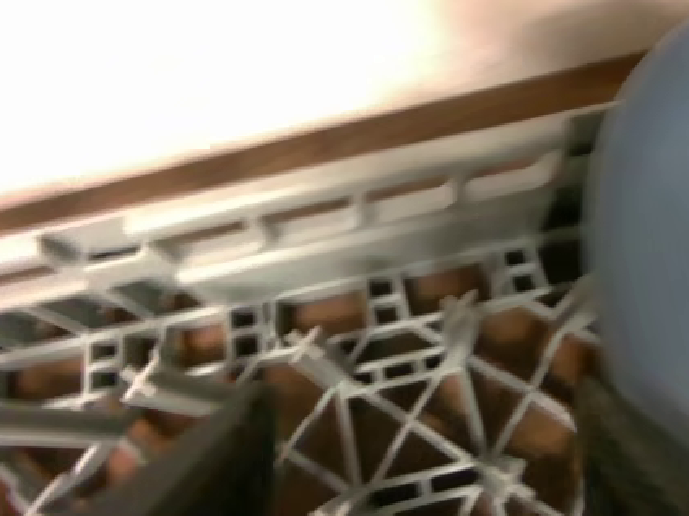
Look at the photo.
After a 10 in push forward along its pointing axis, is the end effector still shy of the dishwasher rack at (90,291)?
Nope.
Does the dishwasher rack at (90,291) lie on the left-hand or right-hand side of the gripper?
left
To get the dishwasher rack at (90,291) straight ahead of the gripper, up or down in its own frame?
Down.
